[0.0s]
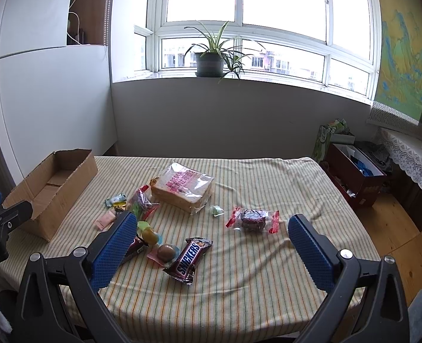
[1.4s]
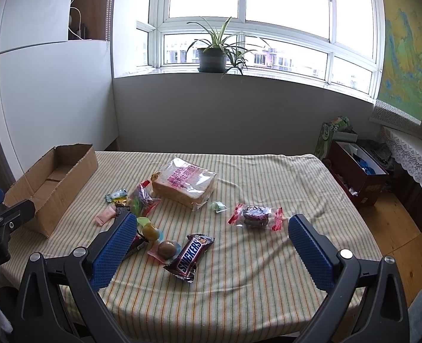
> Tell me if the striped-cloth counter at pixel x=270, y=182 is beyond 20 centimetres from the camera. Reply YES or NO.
YES
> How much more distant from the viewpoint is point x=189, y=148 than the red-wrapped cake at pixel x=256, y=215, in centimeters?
around 64.4 centimetres
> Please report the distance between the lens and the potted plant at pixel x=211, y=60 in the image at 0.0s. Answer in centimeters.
around 69.4 centimetres
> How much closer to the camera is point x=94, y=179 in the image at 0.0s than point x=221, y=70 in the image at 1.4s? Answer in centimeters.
34.1 centimetres
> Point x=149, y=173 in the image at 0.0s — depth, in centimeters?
around 42.5 centimetres
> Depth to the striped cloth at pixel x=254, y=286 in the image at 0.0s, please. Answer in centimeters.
around 20.7 centimetres
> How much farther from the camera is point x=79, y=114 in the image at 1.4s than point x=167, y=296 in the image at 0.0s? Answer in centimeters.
34.9 centimetres
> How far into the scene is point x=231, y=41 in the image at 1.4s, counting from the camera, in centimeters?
around 121.9 centimetres
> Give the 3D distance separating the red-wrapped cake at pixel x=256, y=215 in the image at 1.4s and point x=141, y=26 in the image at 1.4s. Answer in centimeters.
around 134.3 centimetres
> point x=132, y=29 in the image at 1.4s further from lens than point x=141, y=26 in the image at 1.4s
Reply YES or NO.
NO
